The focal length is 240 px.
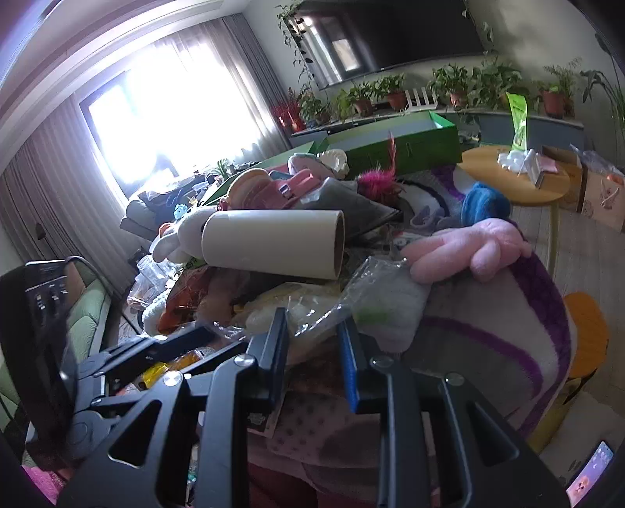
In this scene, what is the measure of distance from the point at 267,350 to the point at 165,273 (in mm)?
873

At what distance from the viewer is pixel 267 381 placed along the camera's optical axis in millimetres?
71

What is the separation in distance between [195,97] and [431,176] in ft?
9.31

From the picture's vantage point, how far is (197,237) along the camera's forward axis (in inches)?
8.49

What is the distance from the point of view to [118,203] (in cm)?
184.1

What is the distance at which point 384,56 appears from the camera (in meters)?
1.25

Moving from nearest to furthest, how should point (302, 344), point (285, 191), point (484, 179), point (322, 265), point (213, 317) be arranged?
point (302, 344) < point (322, 265) < point (213, 317) < point (285, 191) < point (484, 179)

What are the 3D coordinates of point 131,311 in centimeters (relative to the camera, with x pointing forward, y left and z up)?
(167.0, 167.0, -51.9)

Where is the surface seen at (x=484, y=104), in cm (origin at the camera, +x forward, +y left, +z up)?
(86.2, -92.2, 81.5)

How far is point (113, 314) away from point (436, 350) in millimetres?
2791

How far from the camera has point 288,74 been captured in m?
2.11

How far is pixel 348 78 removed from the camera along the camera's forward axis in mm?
1646

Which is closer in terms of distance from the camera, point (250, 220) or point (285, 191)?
point (250, 220)

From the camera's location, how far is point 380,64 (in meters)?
1.32

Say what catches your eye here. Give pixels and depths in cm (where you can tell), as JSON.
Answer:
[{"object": "crinkled clear bag", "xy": [313, 309]}, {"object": "cardboard tube", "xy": [274, 244], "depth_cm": 14.6}]

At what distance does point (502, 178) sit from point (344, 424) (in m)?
0.62

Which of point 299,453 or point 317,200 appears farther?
point 317,200

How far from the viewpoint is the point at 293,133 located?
2.49m
